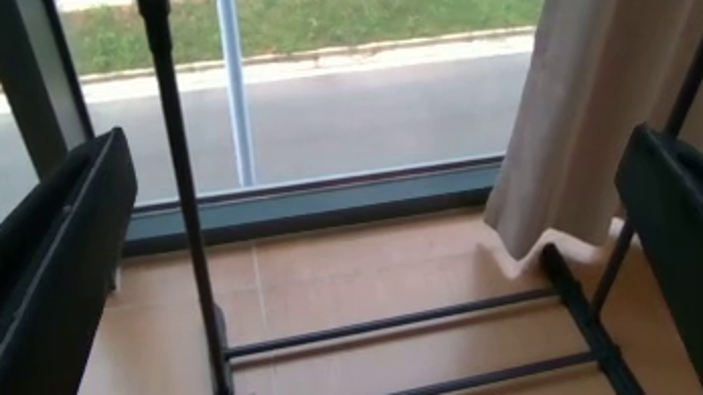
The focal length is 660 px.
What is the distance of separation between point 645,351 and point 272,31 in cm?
102.0

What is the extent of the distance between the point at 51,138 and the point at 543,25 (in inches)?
36.07

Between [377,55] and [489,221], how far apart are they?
0.463 m

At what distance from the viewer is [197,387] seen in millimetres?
1292

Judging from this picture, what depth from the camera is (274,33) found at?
53.90 inches

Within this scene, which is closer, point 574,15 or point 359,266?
point 574,15

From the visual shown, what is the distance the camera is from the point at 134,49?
1325 mm

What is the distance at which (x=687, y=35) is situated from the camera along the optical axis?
1123 mm

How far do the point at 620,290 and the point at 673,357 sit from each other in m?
0.184

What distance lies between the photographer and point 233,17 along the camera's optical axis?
1.323 m

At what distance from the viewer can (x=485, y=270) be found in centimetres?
153.2

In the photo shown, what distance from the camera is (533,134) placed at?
1315 mm

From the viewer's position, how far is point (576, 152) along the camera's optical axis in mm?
1316

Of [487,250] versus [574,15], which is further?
[487,250]

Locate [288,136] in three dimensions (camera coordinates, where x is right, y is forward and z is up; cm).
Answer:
(-15.0, 155.2, 14.4)

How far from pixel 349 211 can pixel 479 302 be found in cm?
37.4

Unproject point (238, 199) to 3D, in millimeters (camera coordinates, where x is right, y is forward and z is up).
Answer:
(-275, 1586, -4)

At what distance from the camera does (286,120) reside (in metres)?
1.521

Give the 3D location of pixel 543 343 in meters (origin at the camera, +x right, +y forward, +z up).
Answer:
(0.397, 1.394, -0.302)

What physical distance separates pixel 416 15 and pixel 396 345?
697 mm
